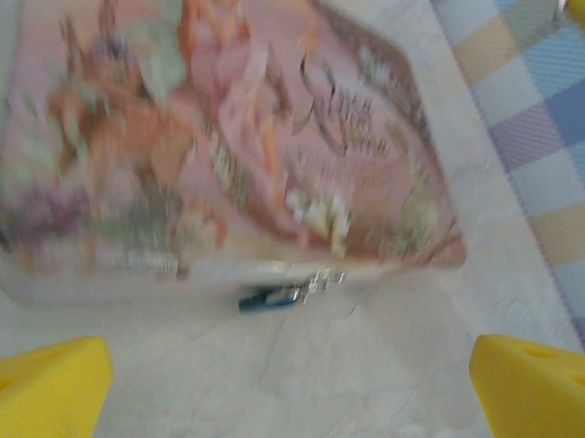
- what's the real distance the spot at pixel column 427, row 40 to the spot at pixel column 78, row 321
- ~0.619 m.
- Find the distance between the spot at pixel column 213, row 424 and the spot at pixel column 567, row 172.
- ~0.649 m.
- between the spot at pixel column 430, row 220 and the spot at pixel column 567, row 172 which is further from camera
- The spot at pixel column 567, row 172.
- Figure out whether the spot at pixel column 78, row 321 or the spot at pixel column 427, row 40 is nearer the camera.
- The spot at pixel column 78, row 321.
- I need to know which of the spot at pixel column 213, row 424 and the spot at pixel column 341, row 36 is farther from the camera.
- The spot at pixel column 341, row 36.
- Compute the depth of the spot at pixel column 317, row 421 in camera coordinates.
- ~0.224 m.
